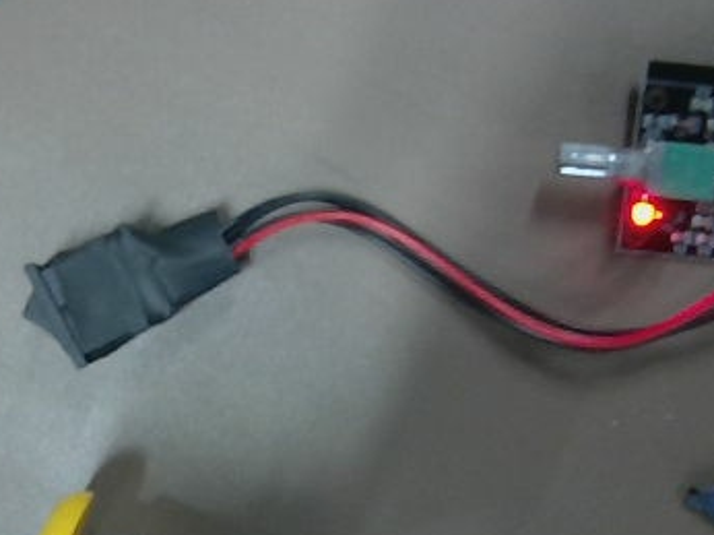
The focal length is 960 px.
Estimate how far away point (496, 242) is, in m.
0.186
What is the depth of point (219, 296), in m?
0.187
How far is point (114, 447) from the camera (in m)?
0.189
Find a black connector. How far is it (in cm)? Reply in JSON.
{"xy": [108, 288], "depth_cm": 17.3}
